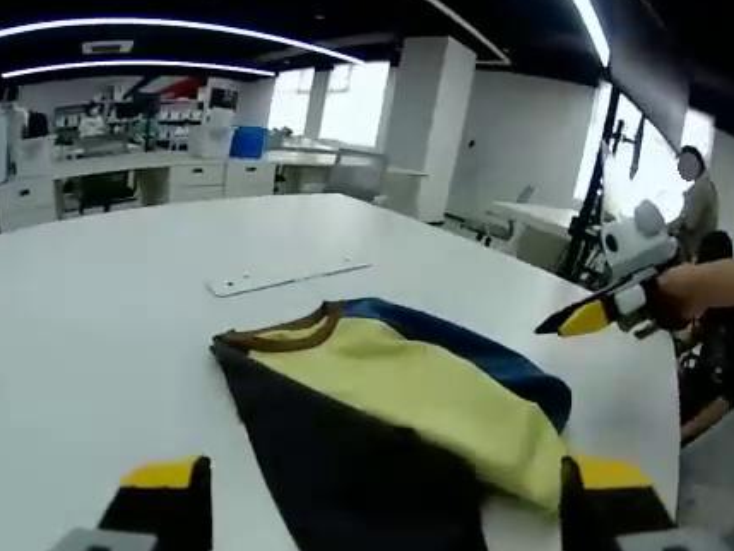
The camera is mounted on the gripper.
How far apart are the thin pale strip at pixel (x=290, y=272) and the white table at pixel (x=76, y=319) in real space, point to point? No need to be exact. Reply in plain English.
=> They're about 34 centimetres apart.
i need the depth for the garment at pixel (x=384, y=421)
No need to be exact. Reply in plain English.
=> The depth is 24 centimetres.
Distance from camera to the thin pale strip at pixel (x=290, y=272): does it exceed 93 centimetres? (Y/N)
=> N
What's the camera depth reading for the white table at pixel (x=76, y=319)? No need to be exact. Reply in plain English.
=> Depth: 34 centimetres.
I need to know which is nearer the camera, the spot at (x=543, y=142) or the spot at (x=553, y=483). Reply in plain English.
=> The nearer one is the spot at (x=553, y=483).
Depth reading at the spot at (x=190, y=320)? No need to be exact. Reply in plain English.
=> The camera is 39 centimetres from the spot at (x=190, y=320).
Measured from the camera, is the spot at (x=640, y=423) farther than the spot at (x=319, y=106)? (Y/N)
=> N
